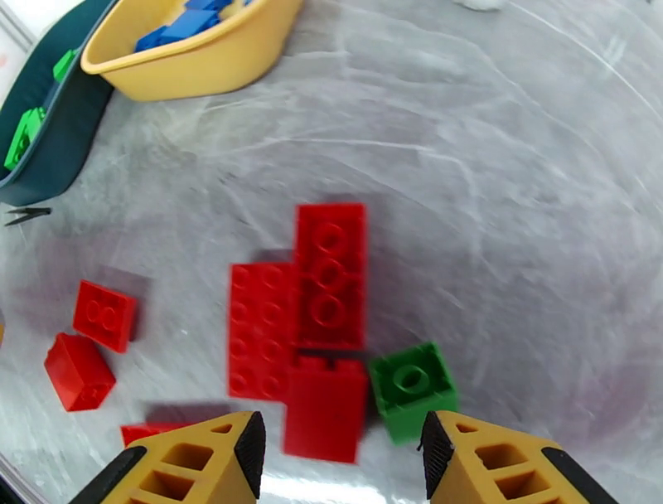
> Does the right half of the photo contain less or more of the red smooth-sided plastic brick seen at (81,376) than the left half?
Less
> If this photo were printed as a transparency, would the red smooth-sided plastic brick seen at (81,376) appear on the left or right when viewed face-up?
Left
